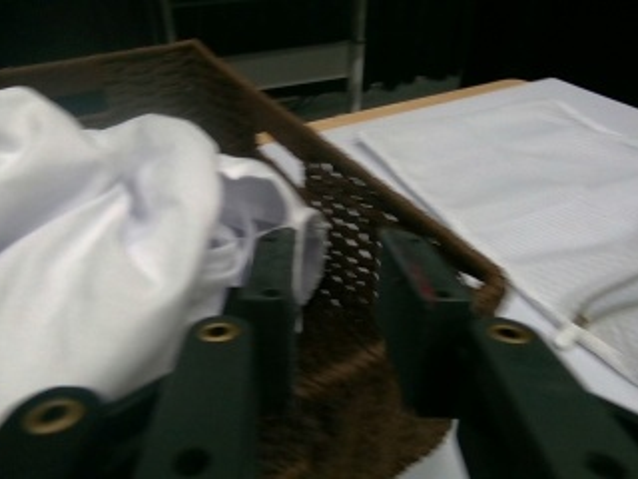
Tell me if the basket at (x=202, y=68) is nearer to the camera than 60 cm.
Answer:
Yes.
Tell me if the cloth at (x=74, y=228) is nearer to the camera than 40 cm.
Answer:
Yes.
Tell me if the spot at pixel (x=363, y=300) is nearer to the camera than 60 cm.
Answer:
Yes.
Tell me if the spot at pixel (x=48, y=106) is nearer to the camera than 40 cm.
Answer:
Yes.
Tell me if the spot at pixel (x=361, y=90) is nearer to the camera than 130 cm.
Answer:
No.
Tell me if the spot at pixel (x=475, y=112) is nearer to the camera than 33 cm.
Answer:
No.
